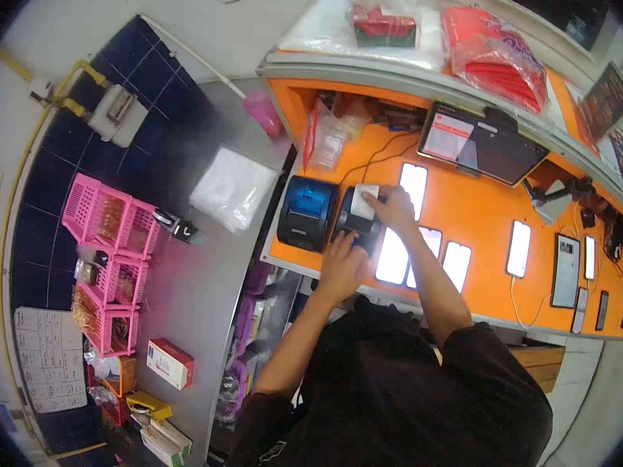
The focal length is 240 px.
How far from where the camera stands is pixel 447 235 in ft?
1.886

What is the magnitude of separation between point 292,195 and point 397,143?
1.193 feet

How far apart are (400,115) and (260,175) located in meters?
0.475

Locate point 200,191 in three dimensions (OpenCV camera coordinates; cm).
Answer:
(-36.3, -13.7, 71.5)

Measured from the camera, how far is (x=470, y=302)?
52.5cm

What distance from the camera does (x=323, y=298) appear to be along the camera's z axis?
1.411 feet

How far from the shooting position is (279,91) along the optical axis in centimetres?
43.8

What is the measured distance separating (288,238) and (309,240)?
5.3 centimetres

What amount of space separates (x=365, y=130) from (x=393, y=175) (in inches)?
6.44

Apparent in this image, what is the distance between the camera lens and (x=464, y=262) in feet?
1.810

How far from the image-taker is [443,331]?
345mm

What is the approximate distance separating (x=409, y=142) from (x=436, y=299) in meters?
0.498

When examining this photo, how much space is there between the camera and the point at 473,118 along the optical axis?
30.5cm

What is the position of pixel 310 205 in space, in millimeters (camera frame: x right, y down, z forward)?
(-2, -67, 577)

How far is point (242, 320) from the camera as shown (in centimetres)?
108.3

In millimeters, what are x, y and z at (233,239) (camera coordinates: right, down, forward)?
(-227, 19, 672)

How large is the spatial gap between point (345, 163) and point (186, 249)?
568mm

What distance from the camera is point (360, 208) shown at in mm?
551
